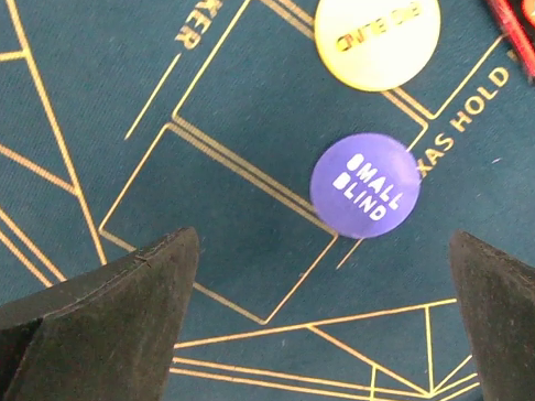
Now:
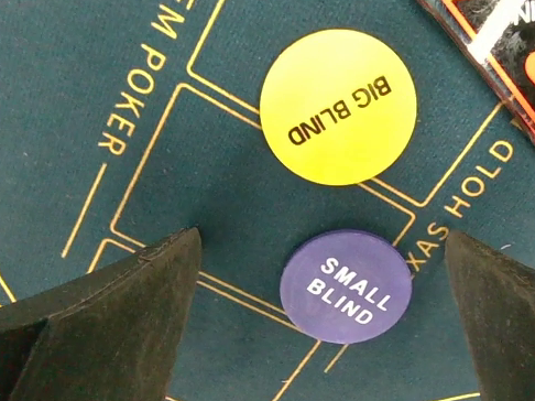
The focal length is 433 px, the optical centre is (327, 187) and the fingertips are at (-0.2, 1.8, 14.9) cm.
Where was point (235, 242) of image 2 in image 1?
[277, 136]
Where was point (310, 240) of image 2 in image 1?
[340, 139]
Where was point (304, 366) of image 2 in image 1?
[320, 260]
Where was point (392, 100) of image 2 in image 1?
[420, 22]
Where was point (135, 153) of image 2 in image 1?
[206, 48]
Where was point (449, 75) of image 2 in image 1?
[465, 8]
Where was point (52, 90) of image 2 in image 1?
out of view
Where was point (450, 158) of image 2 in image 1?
[459, 78]
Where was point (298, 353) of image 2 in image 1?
[317, 246]
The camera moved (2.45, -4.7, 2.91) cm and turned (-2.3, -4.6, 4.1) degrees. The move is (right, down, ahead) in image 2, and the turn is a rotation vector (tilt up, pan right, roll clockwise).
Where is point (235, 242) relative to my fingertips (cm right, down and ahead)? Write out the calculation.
Same point in image 1: (277, 136)
Lens distortion: small
Without the rotation = (277, 136) rotated by (2.3, 4.6, -4.1) degrees = (308, 121)
Disparity in y = 121 - 242 = -121 px
Pixels from centre = 121 - 187 = -66 px
Depth = (focal length * move down - pixels from centre * move ahead) / disparity = (433 * (-4.7) - (-66) * 2.91) / (-121) = (-2035.1 - (-192.06)) / (-121) = -1843.04 / (-121) = 15.2 cm
Right of the camera = (x - centre x) * depth / focal length = (235 - 327) * 15.2 / 433 = -3.2 cm
Down from the camera = (y - centre y) * depth / focal length = (242 - 187) * 15.2 / 433 = 1.9 cm
Offset = (right, down, depth) - fingertips = (-3.2, 1.9, 15.2) - (-0.2, 1.8, 14.9) = (-3.0, 0.1, 0.3) cm
Between the fingers? maybe
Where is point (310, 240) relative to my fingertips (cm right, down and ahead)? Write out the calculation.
Same point in image 1: (340, 139)
Lens distortion: small
Without the rotation = (340, 139) rotated by (2.3, 4.6, -4.1) degrees = (371, 119)
Disparity in y = 119 - 240 = -121 px
Pixels from centre = 119 - 187 = -68 px
Depth = (focal length * move down - pixels from centre * move ahead) / disparity = (433 * (-4.7) - (-68) * 2.91) / (-121) = (-2035.1 - (-197.88)) / (-121) = -1837.22 / (-121) = 15.2 cm
Right of the camera = (x - centre x) * depth / focal length = (310 - 327) * 15.2 / 433 = -0.6 cm
Down from the camera = (y - centre y) * depth / focal length = (240 - 187) * 15.2 / 433 = 1.9 cm
Offset = (right, down, depth) - fingertips = (-0.6, 1.9, 15.2) - (-0.2, 1.8, 14.9) = (-0.4, 0.1, 0.3) cm
Between the fingers? yes
